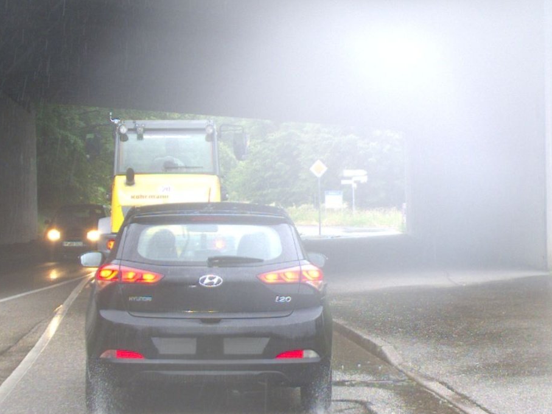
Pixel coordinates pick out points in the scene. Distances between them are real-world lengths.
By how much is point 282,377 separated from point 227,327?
0.49 metres

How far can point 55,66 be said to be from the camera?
6614cm

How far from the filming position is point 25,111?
69.5 metres

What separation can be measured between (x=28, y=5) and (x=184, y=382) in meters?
42.1

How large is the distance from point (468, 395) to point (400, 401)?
0.67m

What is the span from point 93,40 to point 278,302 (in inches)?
1843

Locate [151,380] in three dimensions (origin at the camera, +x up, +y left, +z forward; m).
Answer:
(-1.13, 0.82, 13.73)

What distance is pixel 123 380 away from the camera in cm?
1360

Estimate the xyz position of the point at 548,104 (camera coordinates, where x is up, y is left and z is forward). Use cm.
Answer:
(179, -480, 3670)

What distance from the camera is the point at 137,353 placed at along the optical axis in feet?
45.2

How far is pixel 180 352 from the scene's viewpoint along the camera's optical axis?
45.0ft

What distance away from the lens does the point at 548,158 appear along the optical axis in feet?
121

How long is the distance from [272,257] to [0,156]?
51.1 meters

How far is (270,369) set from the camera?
13743 millimetres

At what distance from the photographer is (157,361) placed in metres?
13.8

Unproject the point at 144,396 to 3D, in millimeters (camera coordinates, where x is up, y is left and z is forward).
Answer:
(-1242, 866, 13727)

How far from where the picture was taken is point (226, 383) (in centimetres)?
1376
